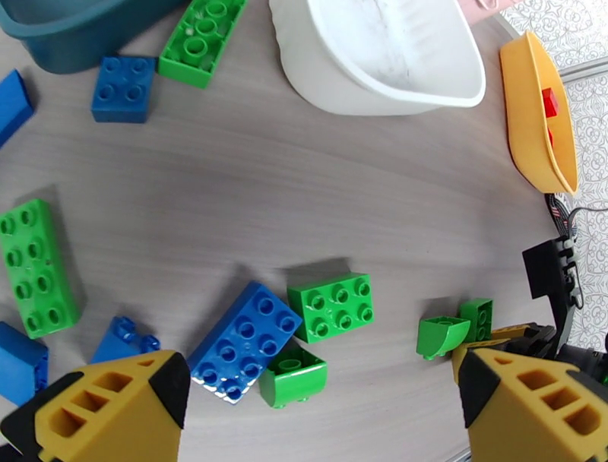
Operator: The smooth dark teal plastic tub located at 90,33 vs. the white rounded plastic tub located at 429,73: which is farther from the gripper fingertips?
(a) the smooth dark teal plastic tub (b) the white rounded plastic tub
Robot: (b)
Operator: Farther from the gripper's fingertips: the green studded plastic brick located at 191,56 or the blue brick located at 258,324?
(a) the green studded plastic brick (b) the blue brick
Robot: (a)
